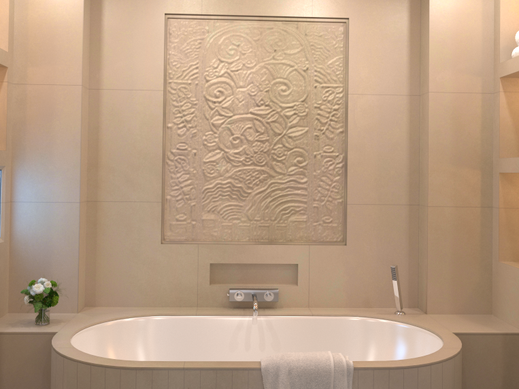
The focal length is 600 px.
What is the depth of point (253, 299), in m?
3.289
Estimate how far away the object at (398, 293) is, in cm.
333.8
